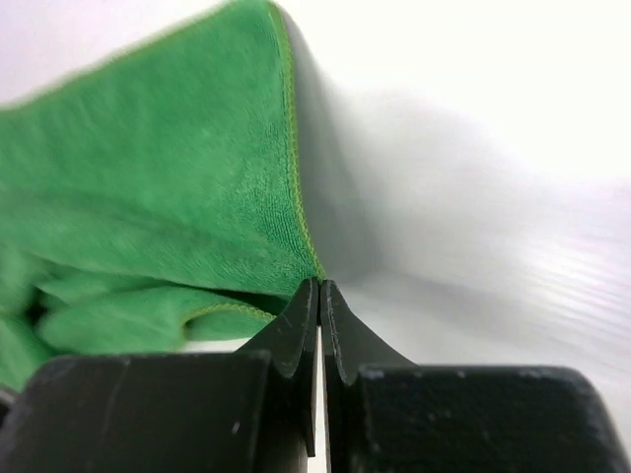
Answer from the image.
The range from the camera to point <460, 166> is 0.16m.
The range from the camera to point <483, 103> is 0.15m.
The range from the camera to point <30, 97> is 0.22m.
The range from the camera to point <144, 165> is 0.20m.
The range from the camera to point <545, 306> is 0.16m.
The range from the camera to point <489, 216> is 0.16m.
